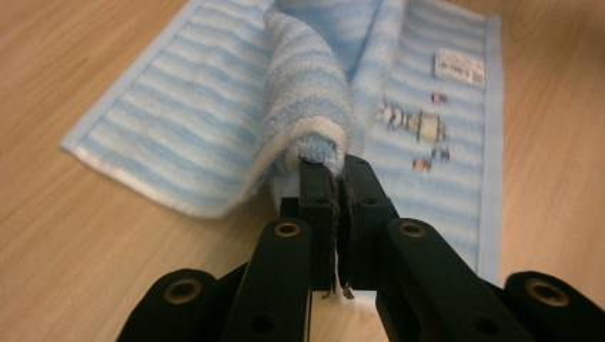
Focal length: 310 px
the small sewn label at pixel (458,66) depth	9.8 inches
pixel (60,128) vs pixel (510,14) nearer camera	Pixel (60,128)
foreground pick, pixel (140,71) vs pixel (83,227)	Pixel (83,227)
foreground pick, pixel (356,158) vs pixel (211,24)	Pixel (356,158)
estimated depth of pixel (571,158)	8.6 inches
